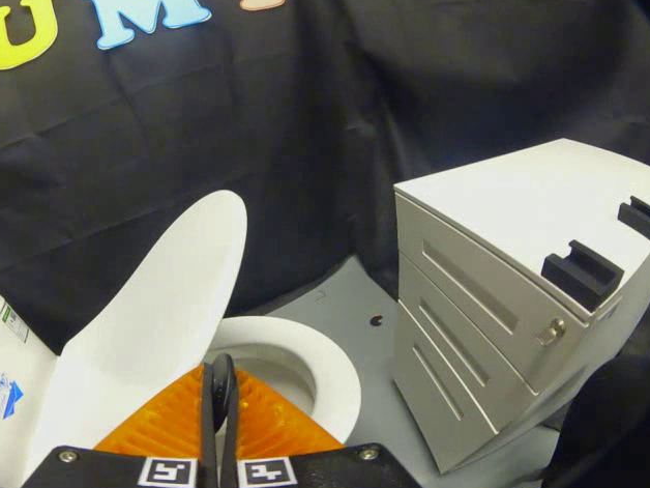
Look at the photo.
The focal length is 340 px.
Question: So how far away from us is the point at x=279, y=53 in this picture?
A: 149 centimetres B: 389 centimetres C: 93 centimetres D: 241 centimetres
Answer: C

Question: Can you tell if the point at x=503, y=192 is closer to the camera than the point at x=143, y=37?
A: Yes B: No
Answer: A

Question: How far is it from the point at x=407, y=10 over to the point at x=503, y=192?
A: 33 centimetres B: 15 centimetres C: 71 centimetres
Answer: C

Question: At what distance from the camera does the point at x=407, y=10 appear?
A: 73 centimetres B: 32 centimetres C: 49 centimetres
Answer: A

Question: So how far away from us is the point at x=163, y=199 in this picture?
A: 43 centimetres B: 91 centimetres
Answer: B

